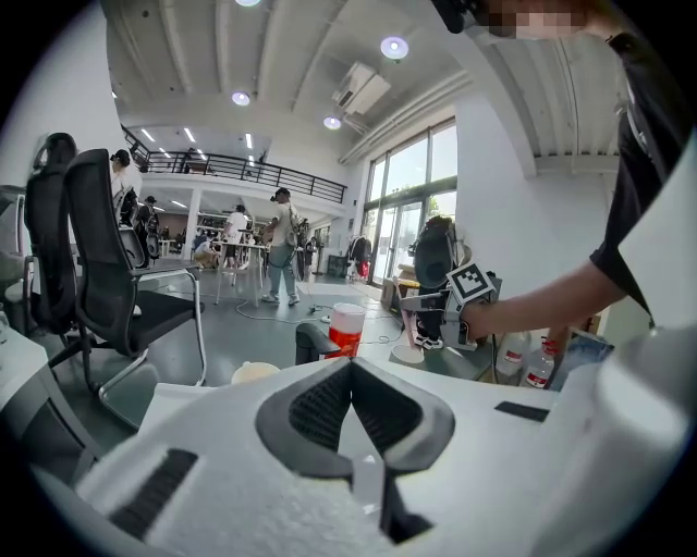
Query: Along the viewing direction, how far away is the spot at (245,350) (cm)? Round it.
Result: 105 cm
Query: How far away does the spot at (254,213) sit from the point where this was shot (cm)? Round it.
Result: 586 cm
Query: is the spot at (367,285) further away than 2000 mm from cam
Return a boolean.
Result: true
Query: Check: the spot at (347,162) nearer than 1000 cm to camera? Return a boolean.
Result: true
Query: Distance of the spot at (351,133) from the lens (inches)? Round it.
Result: 201 in
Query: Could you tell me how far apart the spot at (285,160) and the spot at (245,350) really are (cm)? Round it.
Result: 642 cm
